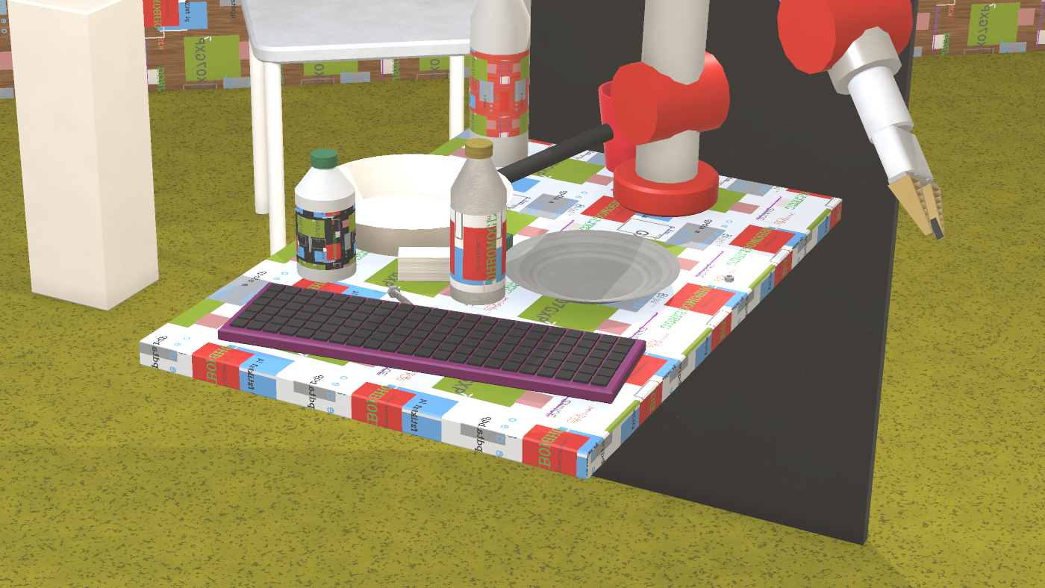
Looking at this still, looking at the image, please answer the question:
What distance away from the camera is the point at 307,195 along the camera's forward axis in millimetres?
2412

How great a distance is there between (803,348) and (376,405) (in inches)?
39.70

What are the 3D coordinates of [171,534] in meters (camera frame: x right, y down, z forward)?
(-0.502, 0.344, 3.114)

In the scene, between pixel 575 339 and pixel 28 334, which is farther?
pixel 28 334

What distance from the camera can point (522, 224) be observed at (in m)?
2.61

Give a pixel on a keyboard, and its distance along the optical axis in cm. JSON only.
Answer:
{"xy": [437, 342], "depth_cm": 227.4}

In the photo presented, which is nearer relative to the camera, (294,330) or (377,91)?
(294,330)

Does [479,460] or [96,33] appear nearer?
[479,460]

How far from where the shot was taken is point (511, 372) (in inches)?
87.35

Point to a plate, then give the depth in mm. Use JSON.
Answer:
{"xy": [591, 266], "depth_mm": 2492}

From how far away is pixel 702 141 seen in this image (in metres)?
3.00

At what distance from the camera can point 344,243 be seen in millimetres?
2438

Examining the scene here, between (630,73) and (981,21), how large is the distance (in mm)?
2740

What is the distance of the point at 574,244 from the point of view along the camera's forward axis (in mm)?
2526

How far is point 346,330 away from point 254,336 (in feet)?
0.32

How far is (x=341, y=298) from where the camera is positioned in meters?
2.37

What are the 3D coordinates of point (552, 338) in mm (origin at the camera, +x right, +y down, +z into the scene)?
(32, 47, 2287)

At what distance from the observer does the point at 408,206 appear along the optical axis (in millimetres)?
2646

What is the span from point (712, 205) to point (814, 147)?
0.32 m
